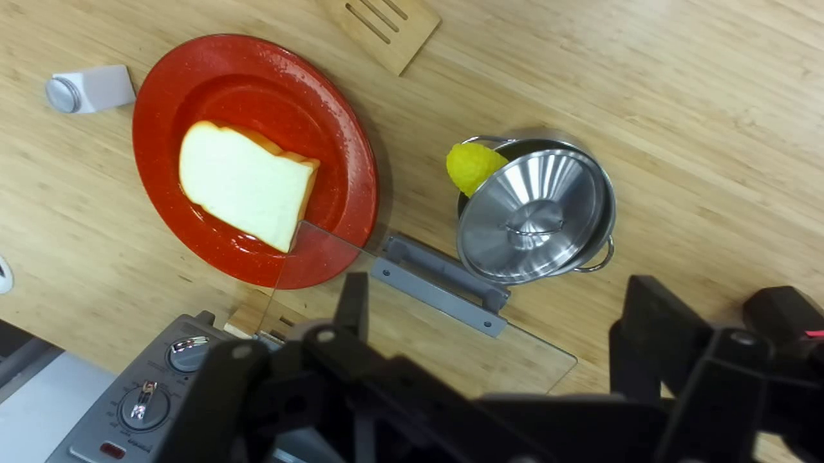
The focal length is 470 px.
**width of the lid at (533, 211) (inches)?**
5 in

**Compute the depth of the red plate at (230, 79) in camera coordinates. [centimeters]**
44 cm

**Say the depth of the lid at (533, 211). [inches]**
14 in

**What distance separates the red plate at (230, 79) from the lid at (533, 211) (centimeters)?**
30 cm

